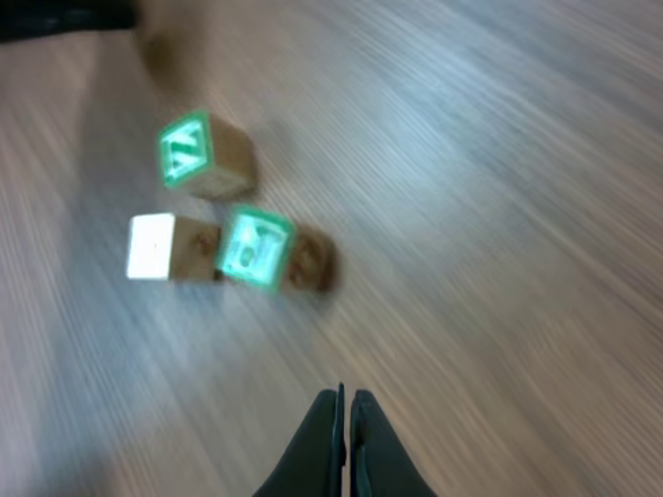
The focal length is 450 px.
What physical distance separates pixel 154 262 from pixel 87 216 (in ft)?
0.362

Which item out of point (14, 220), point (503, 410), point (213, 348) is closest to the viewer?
point (503, 410)

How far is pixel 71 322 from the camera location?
0.283m

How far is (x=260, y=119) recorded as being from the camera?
230 millimetres

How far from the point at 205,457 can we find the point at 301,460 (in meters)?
0.179

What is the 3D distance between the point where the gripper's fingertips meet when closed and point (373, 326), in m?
0.093

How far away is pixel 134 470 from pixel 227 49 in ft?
0.766

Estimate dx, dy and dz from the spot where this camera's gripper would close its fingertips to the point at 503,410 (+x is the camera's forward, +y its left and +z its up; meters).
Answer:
(0.063, -0.059, -0.024)

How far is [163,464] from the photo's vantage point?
23.1 centimetres

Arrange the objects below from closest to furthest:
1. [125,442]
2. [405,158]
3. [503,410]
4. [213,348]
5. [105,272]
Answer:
[503,410], [405,158], [213,348], [125,442], [105,272]

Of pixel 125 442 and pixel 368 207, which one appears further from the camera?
pixel 125 442

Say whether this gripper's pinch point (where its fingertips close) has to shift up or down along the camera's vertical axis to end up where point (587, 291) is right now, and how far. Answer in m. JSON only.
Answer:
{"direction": "up", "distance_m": 0.020}

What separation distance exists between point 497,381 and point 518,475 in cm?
3.2

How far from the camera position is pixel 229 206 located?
0.232 metres

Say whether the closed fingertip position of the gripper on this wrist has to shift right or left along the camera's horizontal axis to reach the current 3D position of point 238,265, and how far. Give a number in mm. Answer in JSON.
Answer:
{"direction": "left", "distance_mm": 42}

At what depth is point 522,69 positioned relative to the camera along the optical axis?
17.1cm

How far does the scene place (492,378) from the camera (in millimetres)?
161

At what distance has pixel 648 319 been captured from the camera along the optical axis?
0.141m

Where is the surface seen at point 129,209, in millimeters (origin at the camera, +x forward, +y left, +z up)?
(270, 120, 24)

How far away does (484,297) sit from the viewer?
0.167 meters

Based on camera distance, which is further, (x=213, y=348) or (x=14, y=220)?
(x=14, y=220)

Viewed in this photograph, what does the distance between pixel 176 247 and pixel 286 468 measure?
0.165 meters

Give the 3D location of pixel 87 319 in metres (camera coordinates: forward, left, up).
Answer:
(0.275, 0.147, -0.043)

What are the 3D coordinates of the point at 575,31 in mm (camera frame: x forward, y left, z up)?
(164, -92, 82)

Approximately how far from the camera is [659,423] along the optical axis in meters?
0.136

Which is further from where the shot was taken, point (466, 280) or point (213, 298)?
point (213, 298)

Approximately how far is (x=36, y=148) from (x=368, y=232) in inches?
10.82
